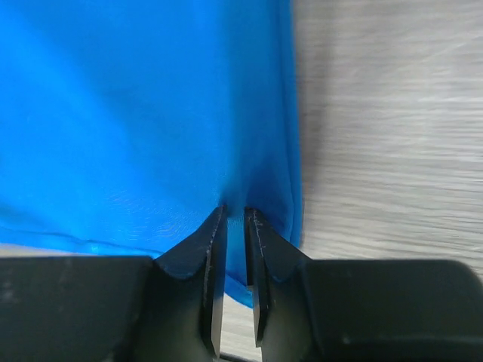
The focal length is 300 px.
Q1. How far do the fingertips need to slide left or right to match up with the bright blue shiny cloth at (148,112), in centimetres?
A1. 4.1 centimetres left

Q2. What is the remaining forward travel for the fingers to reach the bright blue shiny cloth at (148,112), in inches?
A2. roughly 1.2 inches

